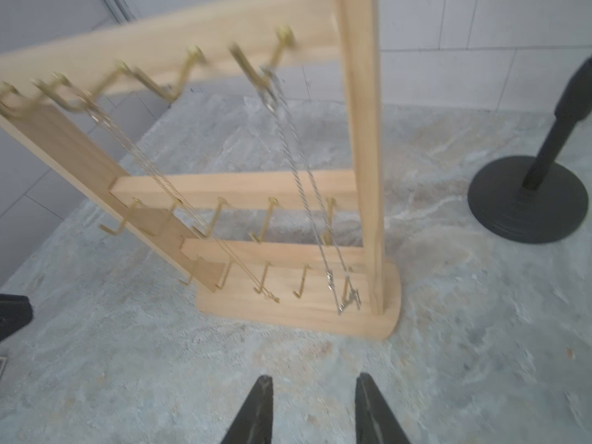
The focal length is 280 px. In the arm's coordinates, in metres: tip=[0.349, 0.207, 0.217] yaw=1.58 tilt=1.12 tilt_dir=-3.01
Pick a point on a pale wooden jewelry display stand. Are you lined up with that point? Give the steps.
Pale wooden jewelry display stand: at (326, 8)
Going straight down, the gripper lands at: (369, 427)
Offset right in the image ≈ 0.022 m, ignoring height (the point only appears left of the landing spot because of the viewpoint)
Offset up in the image ≈ 0.092 m
Image right, in the arm's axes = (cos(yaw), sin(yaw)) = (cos(1.58), sin(1.58)) = (-0.009, 1.000)
Image up, in the arm's axes = (-sin(yaw), cos(yaw)) = (-1.000, -0.009)
Move = offset right · image right + offset up · image up = 0.022 · (-0.009, 1.000) + 0.092 · (-1.000, -0.009) = (-0.092, 0.021) m
Target = tip + move = (0.349, 0.207) + (-0.092, 0.021) = (0.257, 0.228) m
Length of the move = √((-0.092)² + 0.021²) = 0.094 m
Lined up (within 0.02 m)? 0.094 ≥ 0.02, so no
